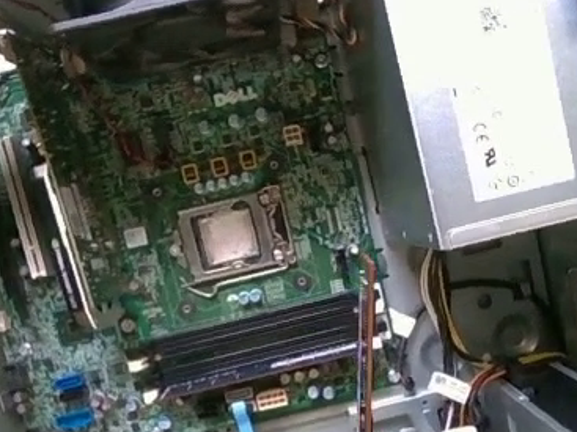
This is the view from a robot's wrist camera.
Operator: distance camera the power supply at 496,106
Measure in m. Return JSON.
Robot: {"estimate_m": 0.253}
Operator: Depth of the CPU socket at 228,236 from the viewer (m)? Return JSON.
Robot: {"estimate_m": 0.391}
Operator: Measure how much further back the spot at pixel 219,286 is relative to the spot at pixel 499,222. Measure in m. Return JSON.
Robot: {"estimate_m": 0.140}
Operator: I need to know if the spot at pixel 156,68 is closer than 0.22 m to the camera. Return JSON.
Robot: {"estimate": false}
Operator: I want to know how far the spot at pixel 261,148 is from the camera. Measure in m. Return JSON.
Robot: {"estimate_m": 0.394}
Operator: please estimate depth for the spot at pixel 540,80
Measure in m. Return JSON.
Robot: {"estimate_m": 0.253}
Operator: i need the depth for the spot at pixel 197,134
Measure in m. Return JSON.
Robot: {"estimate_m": 0.396}
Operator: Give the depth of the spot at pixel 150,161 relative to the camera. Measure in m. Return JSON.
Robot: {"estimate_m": 0.396}
